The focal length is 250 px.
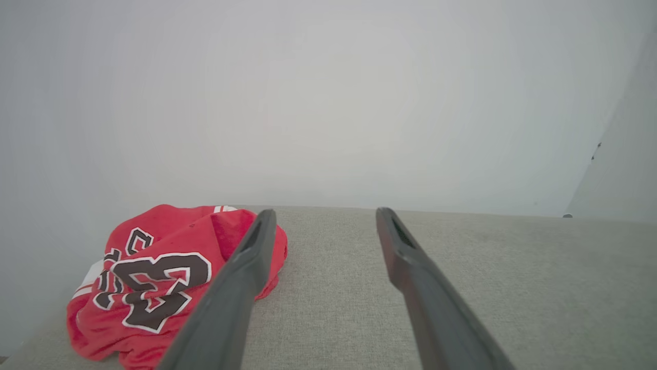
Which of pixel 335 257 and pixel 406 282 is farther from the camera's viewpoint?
pixel 335 257

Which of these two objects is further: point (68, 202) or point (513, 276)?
point (68, 202)

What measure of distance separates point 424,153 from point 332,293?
44.5cm

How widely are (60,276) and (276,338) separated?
80.0cm

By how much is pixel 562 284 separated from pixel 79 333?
55.1 centimetres

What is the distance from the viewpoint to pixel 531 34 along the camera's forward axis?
1.706 feet

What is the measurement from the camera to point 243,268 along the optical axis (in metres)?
0.074

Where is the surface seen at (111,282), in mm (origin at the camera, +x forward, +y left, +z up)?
(229, 200, -98)

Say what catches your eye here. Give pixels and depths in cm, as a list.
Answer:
- garment (154, 278): 20.9 cm

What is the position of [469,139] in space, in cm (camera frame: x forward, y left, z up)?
(60.5, -34.9, 9.3)

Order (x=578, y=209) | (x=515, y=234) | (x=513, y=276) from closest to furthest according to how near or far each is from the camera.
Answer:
(x=513, y=276)
(x=515, y=234)
(x=578, y=209)

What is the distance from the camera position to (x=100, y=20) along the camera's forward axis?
1.647 feet

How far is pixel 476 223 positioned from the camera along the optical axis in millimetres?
442

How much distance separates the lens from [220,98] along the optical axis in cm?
56.7

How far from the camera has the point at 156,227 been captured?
0.287m

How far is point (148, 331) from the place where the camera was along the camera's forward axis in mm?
205

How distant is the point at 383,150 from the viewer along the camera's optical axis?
0.612 meters

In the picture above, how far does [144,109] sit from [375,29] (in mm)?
546
